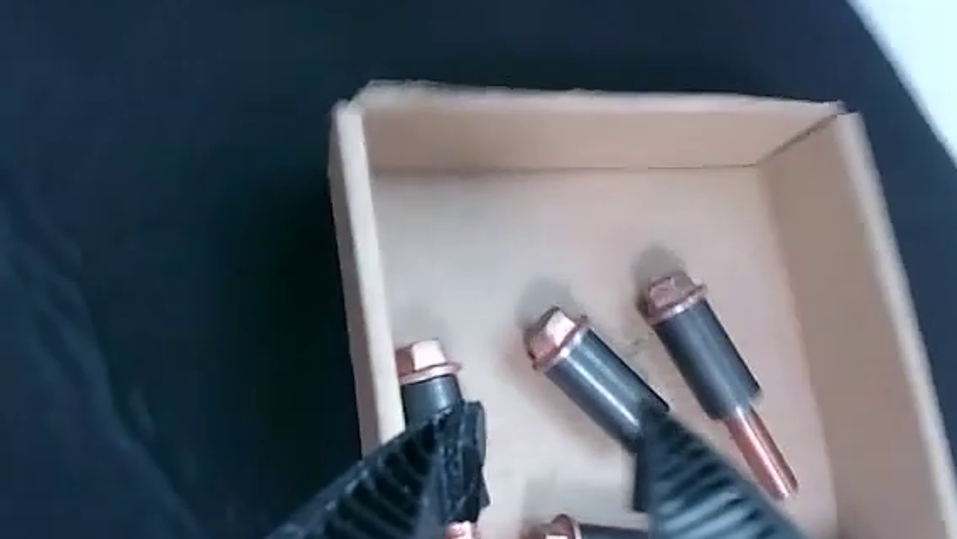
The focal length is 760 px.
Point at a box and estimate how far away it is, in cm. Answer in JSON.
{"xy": [881, 382], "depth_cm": 24.0}
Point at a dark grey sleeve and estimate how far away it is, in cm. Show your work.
Pixel: (708, 350)
Endpoints: (680, 313), (738, 410)
Span in the image = sqrt((738 - 680)^2 + (410 - 313)^2) = 113 px
Physical span ≈ 3.6 cm
Distance = focal length * physical span / span in the image = 760 * 3.6 / 113 = 24.2 cm
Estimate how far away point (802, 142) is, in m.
0.262
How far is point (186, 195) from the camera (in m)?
0.218
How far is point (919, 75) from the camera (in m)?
0.322
